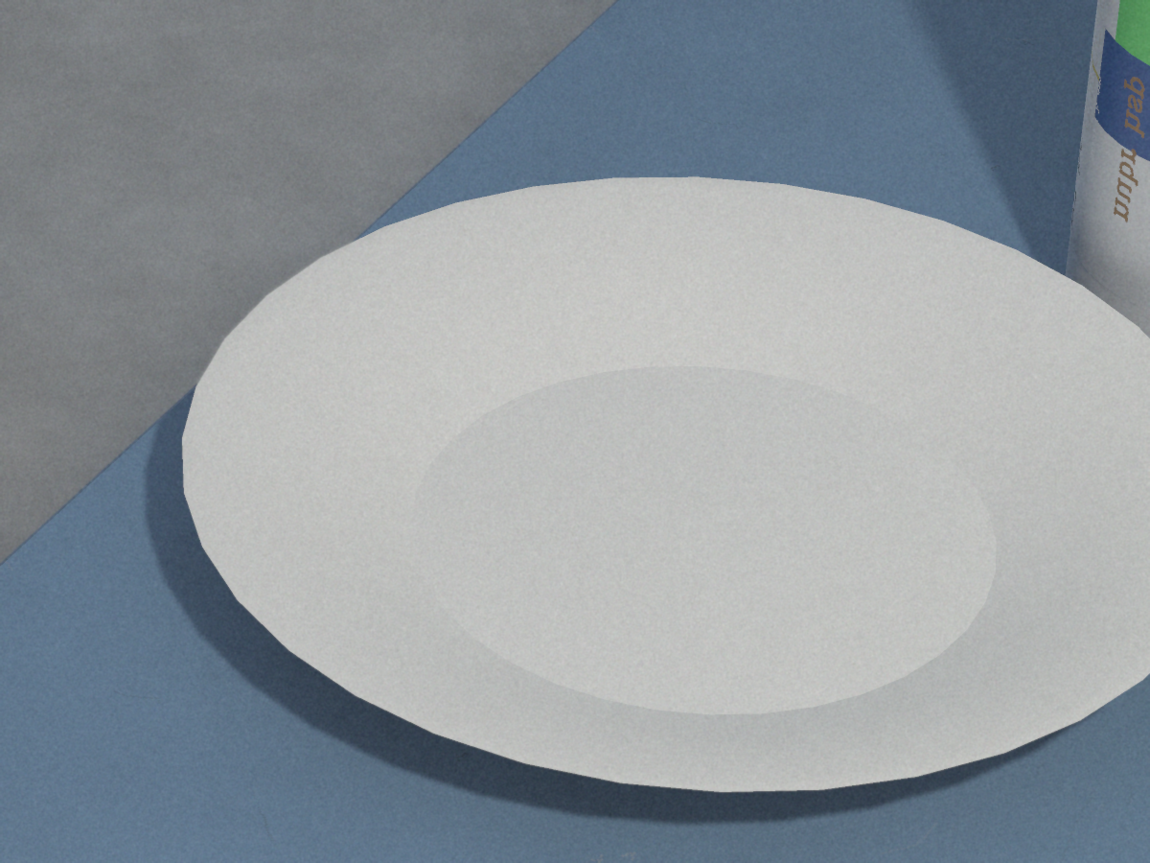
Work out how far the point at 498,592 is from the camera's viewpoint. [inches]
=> ~29.6 inches
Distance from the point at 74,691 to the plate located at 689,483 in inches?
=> ~4.3 inches
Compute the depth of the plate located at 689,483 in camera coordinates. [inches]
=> ~30.6 inches
